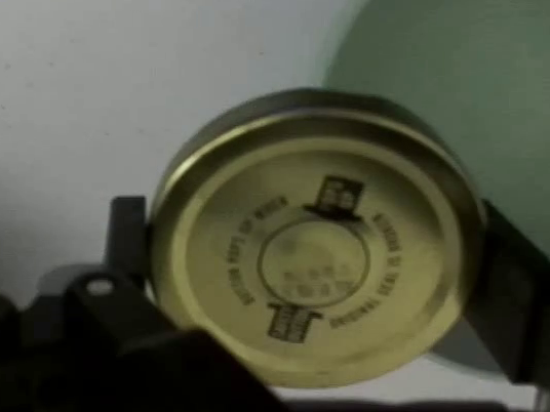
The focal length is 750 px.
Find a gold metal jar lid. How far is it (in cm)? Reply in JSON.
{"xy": [317, 212], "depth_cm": 14.6}
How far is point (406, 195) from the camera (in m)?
0.144
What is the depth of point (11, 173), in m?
0.289
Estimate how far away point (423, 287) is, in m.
0.151
